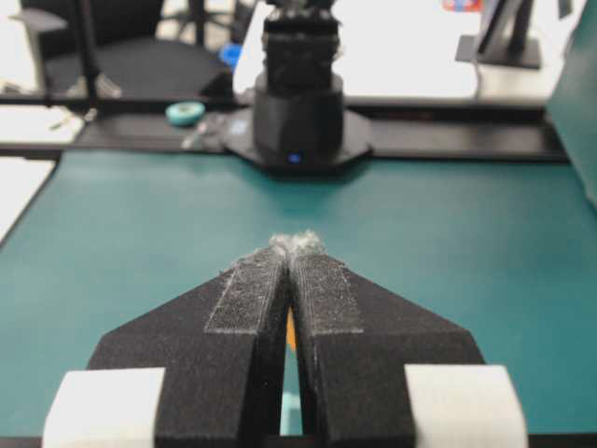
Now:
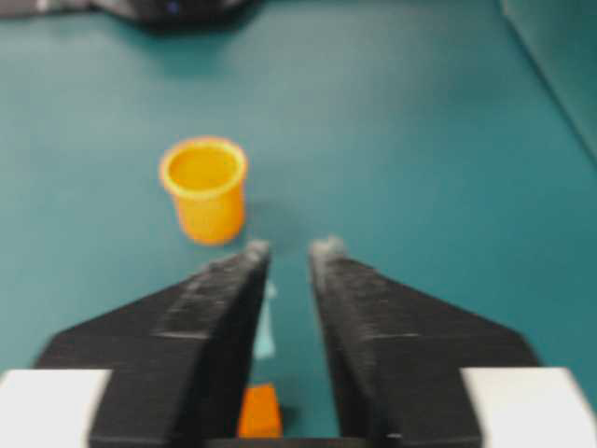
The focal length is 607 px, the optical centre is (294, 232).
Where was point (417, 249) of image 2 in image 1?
hidden
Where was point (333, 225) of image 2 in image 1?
hidden
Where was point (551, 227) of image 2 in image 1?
out of view
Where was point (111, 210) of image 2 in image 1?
hidden
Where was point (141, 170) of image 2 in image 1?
hidden
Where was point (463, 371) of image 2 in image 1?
on the gripper
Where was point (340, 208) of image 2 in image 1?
hidden
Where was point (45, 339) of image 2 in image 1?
on the gripper
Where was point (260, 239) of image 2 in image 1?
hidden
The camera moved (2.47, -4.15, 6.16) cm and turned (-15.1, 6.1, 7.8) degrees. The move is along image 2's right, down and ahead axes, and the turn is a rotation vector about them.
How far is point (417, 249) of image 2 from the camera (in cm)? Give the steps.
Match in image 1: hidden, so can't triangulate
Depth by eye ≈ 46.8 cm
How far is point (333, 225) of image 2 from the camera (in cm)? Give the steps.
Match in image 1: hidden, so can't triangulate
Depth by eye ≈ 48.4 cm
